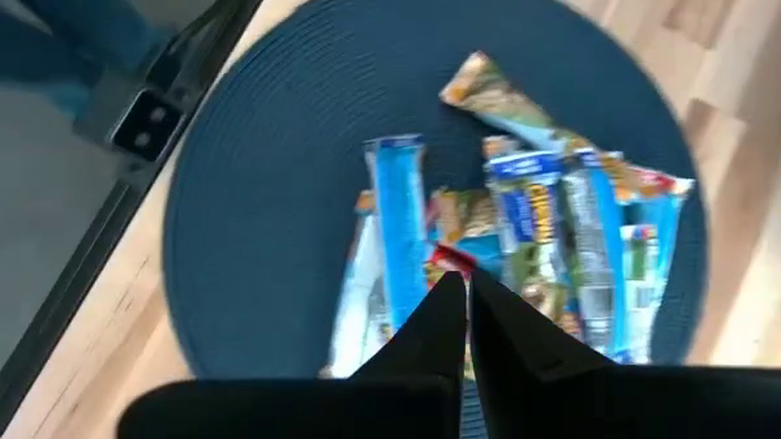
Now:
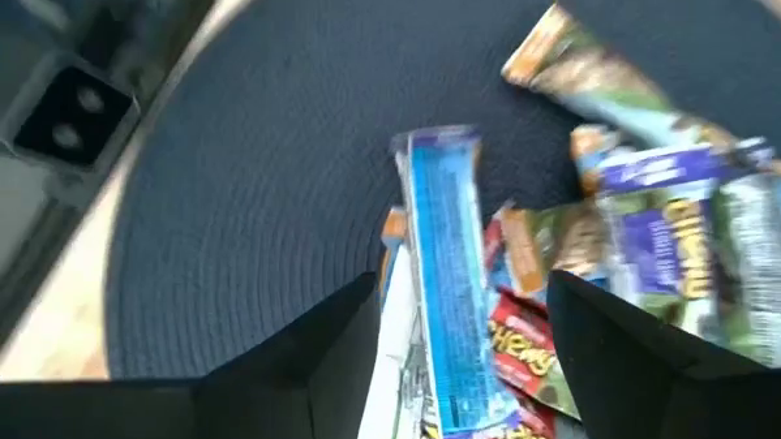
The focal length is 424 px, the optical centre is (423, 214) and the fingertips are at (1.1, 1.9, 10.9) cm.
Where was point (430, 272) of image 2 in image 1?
[388, 230]
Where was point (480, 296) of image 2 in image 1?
[421, 246]
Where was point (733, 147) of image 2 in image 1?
[574, 152]
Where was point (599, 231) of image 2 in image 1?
[492, 203]
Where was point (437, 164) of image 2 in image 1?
[394, 161]
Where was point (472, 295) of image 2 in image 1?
[416, 246]
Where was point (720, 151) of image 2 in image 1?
[565, 155]
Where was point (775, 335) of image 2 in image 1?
[591, 266]
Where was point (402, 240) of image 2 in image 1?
[370, 211]
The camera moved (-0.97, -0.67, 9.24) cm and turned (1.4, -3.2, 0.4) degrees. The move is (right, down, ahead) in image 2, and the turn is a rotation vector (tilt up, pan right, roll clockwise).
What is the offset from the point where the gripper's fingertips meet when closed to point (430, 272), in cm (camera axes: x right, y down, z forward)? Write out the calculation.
In image 1: (388, 230)
Lens distortion: small
Without the rotation = (388, 230) rotated by (-1.4, 3.2, -0.4) degrees = (412, 240)
Disparity in y = 240 - 272 = -32 px
Pixels from centre = 240 - 214 = 26 px
Depth = (focal length · move down - pixels from centre · move ahead) / disparity = (424 · (-0.67) - 26 · 9.24) / (-32) = (-284.08 - 240.24) / (-32) = -524.32 / (-32) = 16.4 cm
Right of the camera = (x - centre x) · depth / focal length = (430 - 423) · 16.4 / 424 = 0.3 cm
Down from the camera = (y - centre y) · depth / focal length = (272 - 214) · 16.4 / 424 = 2.2 cm
Offset = (right, down, depth) - fingertips = (0.3, 2.2, 16.4) - (1.1, 1.9, 10.9) = (-0.8, 0.3, 5.5) cm
Is that point where the fingertips would close? no
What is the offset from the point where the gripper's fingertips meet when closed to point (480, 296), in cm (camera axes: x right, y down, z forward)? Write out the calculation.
In image 1: (421, 246)
Lens distortion: small
Without the rotation = (421, 246) rotated by (-1.4, 3.2, -0.4) degrees = (445, 256)
Disparity in y = 256 - 296 = -40 px
Pixels from centre = 256 - 214 = 42 px
Depth = (focal length · move down - pixels from centre · move ahead) / disparity = (424 · (-0.67) - 42 · 9.24) / (-40) = (-284.08 - 388.08) / (-40) = -672.16 / (-40) = 16.8 cm
Right of the camera = (x - centre x) · depth / focal length = (480 - 423) · 16.8 / 424 = 2.3 cm
Down from the camera = (y - centre y) · depth / focal length = (296 - 214) · 16.8 / 424 = 3.2 cm
Offset = (right, down, depth) - fingertips = (2.3, 3.2, 16.8) - (1.1, 1.9, 10.9) = (1.2, 1.3, 5.9) cm
Is that point where the fingertips would close? no
